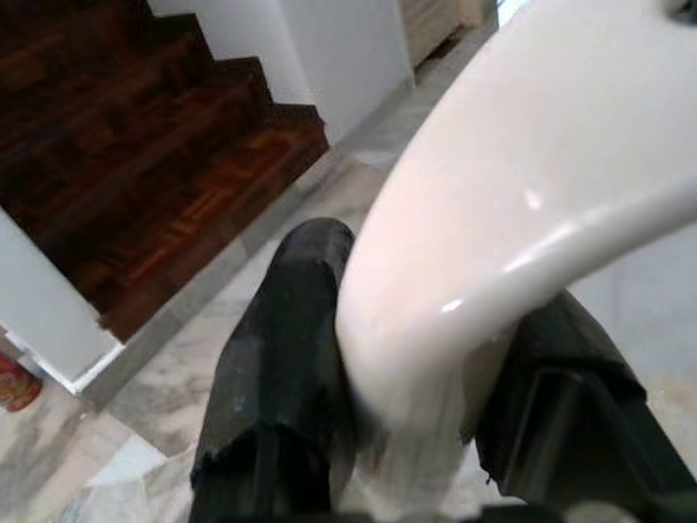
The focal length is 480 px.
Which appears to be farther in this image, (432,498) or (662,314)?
(662,314)

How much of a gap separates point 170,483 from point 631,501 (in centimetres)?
102.0

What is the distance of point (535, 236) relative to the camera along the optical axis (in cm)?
6.6

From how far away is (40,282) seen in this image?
3.134ft

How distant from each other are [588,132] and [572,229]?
0.044 ft

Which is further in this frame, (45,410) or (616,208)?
(45,410)

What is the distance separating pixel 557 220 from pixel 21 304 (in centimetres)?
110.7

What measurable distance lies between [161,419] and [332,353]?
1109 mm

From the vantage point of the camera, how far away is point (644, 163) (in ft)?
0.196

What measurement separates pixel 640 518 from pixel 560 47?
7.2 cm

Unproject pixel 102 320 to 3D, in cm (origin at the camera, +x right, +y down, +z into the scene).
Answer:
(-55.8, 13.4, 108.1)

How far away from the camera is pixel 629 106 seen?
0.062m

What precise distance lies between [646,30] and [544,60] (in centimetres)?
1.3

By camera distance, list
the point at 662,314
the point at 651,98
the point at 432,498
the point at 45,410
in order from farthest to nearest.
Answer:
the point at 45,410 → the point at 662,314 → the point at 432,498 → the point at 651,98

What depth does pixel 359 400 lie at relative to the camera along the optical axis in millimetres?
69

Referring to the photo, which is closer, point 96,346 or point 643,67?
point 643,67

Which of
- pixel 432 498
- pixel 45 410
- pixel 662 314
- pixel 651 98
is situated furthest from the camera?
pixel 45 410

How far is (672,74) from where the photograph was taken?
60mm

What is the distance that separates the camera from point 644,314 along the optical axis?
90.6cm

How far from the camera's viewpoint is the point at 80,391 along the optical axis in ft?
3.493

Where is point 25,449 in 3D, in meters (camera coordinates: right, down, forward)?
(-0.738, 0.429, 1.094)

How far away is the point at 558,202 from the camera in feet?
0.214

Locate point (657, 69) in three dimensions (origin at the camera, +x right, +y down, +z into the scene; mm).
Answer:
(40, -25, 62)
